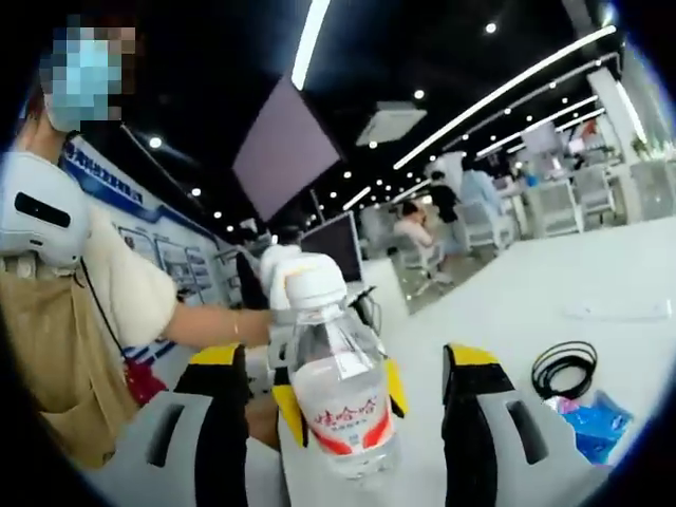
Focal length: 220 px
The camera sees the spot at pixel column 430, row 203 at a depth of 343 centimeters.
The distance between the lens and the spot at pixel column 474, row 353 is 8 centimeters.
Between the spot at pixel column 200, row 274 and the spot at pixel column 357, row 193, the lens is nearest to the spot at pixel column 200, row 274.
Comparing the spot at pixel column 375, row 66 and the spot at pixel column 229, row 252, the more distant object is the spot at pixel column 229, row 252.
